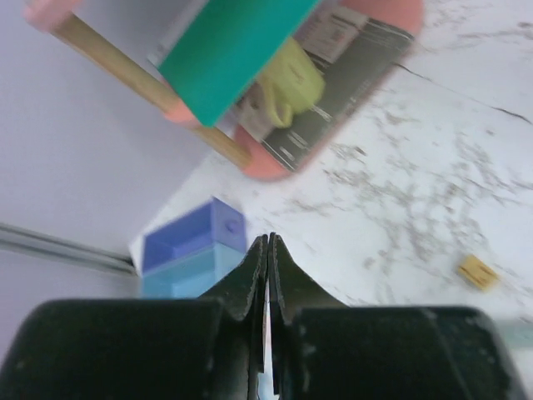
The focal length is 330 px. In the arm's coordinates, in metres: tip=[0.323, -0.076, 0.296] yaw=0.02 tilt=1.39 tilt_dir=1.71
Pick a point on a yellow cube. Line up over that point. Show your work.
Yellow cube: pixel (472, 268)
Going straight down, the gripper lands at: (414, 315)
Error right in the picture: about 0.069 m
Error up in the picture: about 0.040 m
Picture right, in the arm's axes = (cos(yaw), sin(yaw)) = (cos(0.02), sin(0.02)) = (1.000, 0.020)
Picture up, in the arm's axes = (-sin(yaw), cos(yaw)) = (-0.020, 1.000)
Move = error right * picture right + error up * picture up = 0.069 * (1.000, 0.020) + 0.040 * (-0.020, 1.000) = (0.068, 0.041) m
Target = tip + move = (0.323, -0.076) + (0.068, 0.041) = (0.391, -0.035) m
Length of the move = sqrt(0.068^2 + 0.041^2) = 0.079 m
Lined up already (within 0.02 m)? 0.079 >= 0.02, so no
